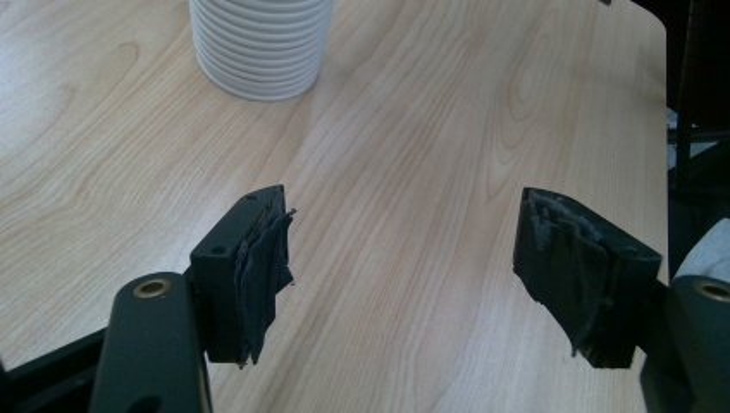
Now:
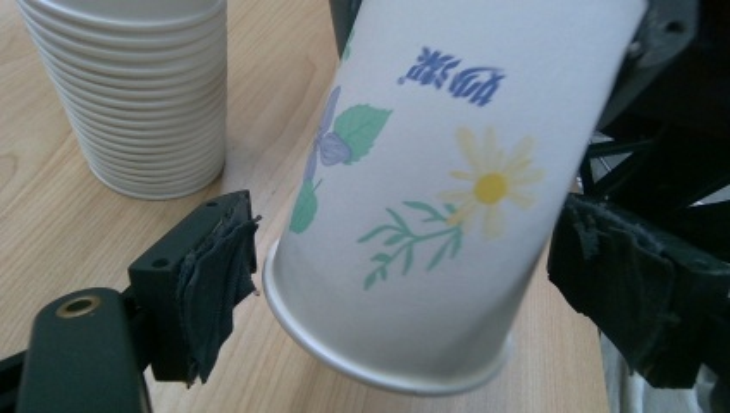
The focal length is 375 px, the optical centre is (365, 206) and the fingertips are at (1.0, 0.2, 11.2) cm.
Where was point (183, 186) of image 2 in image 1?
[280, 90]
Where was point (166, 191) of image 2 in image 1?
[265, 93]
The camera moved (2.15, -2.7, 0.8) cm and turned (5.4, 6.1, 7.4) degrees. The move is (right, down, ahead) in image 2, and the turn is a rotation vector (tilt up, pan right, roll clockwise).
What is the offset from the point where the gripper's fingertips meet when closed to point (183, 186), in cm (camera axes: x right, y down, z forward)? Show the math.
Same point in image 1: (280, 90)
Lens distortion: small
Without the rotation = (280, 90) rotated by (-5.4, -6.1, -7.4) degrees = (227, 139)
Shift in y = 139 - 186 = -47 px
Pixels from centre = 139 - 206 = -67 px
Depth = (focal length * move down - pixels from centre * move ahead) / shift = (375 * (-2.7) - (-67) * 0.8) / (-47) = (-1012.5 - (-53.6)) / (-47) = -958.9 / (-47) = 20.4 cm
Right of the camera = (x - centre x) * depth / focal length = (183 - 365) * 20.4 / 375 = -9.9 cm
Down from the camera = (y - centre y) * depth / focal length = (186 - 206) * 20.4 / 375 = -1.1 cm
From the fingertips = (right, down, depth) - fingertips = (-9.9, -1.1, 20.4) - (1.0, 0.2, 11.2) = (-10.9, -1.3, 9.2) cm
Between the fingers? no
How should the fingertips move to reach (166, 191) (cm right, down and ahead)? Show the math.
Same point in image 1: (265, 93)
Lens distortion: small
Without the rotation = (265, 93) rotated by (-5.4, -6.1, -7.4) degrees = (212, 144)
Shift in y = 144 - 191 = -47 px
Pixels from centre = 144 - 206 = -62 px
Depth = (focal length * move down - pixels from centre * move ahead) / shift = (375 * (-2.7) - (-62) * 0.8) / (-47) = (-1012.5 - (-49.6)) / (-47) = -962.9 / (-47) = 20.5 cm
Right of the camera = (x - centre x) * depth / focal length = (166 - 365) * 20.5 / 375 = -10.9 cm
Down from the camera = (y - centre y) * depth / focal length = (191 - 206) * 20.5 / 375 = -0.8 cm
From the fingertips = (right, down, depth) - fingertips = (-10.9, -0.8, 20.5) - (1.0, 0.2, 11.2) = (-11.9, -1.0, 9.3) cm
Between the fingers? no
